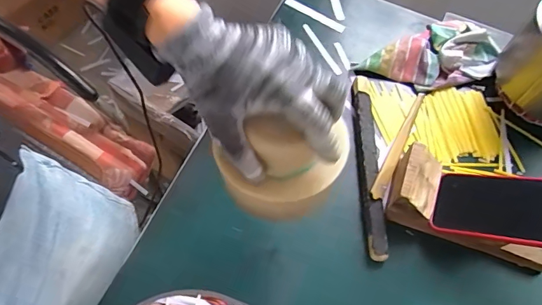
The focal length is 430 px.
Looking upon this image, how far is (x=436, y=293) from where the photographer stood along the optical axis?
50.1 centimetres

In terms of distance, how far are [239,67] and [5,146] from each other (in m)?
0.226

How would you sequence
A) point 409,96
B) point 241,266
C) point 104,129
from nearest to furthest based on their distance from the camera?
1. point 241,266
2. point 409,96
3. point 104,129

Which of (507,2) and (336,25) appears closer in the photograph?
(336,25)

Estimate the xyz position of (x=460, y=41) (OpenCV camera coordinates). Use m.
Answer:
(0.296, -0.173, 0.663)

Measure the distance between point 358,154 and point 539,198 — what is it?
0.702ft

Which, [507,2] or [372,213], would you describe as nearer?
[372,213]

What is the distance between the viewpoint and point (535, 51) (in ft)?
2.040

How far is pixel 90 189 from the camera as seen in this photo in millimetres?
537

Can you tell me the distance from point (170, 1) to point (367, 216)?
1.139ft

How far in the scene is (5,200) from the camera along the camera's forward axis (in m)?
0.364

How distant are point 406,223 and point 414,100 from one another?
0.200m

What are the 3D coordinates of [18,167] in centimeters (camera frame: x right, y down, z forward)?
(-22.7, 1.3, 38.3)

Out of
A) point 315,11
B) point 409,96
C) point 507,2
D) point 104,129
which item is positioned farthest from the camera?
point 507,2

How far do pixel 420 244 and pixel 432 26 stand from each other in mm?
346

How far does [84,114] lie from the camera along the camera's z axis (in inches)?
33.61

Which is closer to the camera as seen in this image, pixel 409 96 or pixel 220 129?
pixel 220 129

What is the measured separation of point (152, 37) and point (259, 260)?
0.290 metres

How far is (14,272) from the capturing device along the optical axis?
1.236ft

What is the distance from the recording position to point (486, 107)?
0.642m

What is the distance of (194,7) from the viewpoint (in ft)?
1.063

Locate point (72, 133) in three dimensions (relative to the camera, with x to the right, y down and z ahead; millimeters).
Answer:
(-362, -34, 777)

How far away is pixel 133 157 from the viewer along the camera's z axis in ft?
2.643
